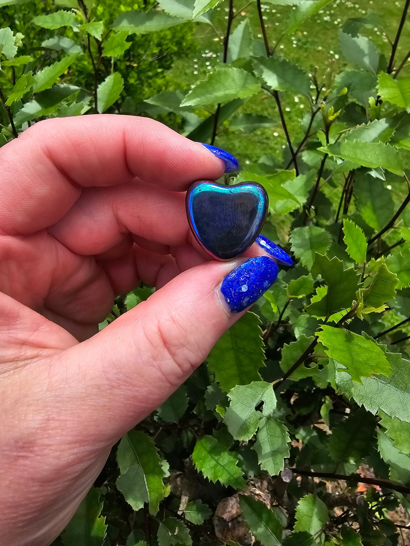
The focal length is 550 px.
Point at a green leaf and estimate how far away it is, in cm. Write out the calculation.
Position in the image: (146, 462)
Opposite edges: (128, 433), (157, 510)
Size in the image = √((157 − 128)² + (510 − 433)²) = 82 px
True size ≈ 3.7 cm
Depth = focal length × true size / size in the image = 550 × 3.7 / 82 = 24.8 cm
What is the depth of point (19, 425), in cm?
18.2
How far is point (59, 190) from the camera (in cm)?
24.1
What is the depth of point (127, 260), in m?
0.299
